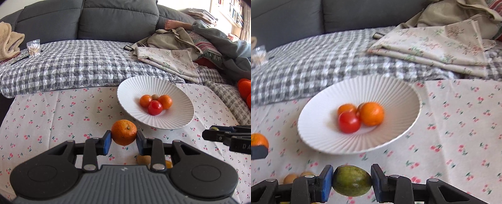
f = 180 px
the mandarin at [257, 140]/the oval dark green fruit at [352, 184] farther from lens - the mandarin
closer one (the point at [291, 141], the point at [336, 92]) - the point at [291, 141]
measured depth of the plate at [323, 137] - 11.0 in
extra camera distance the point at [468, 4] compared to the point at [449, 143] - 10.7 in
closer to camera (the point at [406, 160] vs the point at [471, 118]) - the point at [406, 160]
